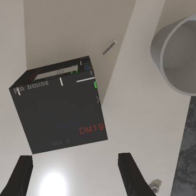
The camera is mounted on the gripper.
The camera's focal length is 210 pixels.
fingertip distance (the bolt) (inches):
7.2
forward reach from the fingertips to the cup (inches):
6.4
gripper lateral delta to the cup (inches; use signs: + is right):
+6.5
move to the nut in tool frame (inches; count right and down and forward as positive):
+5.7, +7.0, +6.1
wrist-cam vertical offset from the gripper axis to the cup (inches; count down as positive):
-2.1
